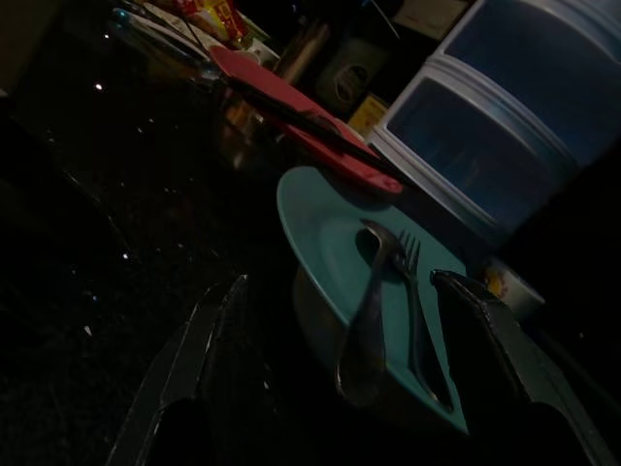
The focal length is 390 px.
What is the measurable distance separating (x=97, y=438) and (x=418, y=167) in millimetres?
434

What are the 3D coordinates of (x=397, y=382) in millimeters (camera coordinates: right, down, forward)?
(32, 59, 147)

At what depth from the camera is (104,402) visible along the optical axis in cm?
12.8

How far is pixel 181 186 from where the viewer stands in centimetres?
28.1

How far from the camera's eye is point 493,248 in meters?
0.464

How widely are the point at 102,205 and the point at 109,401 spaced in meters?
0.112

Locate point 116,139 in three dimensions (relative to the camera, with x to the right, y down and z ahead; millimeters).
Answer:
(-138, -62, 278)

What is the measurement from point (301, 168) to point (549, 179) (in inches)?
13.08

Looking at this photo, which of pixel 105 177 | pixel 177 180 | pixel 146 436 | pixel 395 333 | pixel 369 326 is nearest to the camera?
pixel 146 436

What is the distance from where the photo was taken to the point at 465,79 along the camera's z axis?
0.463 metres

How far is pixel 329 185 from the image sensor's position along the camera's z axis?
27.9 cm

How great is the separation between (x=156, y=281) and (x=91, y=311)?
0.039 m

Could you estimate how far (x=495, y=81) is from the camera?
1.545 ft

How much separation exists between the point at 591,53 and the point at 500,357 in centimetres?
48.5

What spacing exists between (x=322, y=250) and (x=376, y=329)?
0.199 ft

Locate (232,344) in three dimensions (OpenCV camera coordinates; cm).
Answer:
(-1.8, 2.7, 8.8)

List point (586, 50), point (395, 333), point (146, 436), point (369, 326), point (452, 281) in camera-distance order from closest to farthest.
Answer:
point (146, 436), point (452, 281), point (369, 326), point (395, 333), point (586, 50)

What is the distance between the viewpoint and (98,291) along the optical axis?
16.2cm

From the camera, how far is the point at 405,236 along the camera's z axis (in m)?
0.317

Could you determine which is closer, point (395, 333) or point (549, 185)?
point (395, 333)

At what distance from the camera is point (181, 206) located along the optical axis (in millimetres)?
259

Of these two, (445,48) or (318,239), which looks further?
(445,48)

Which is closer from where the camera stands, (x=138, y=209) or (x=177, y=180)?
(x=138, y=209)
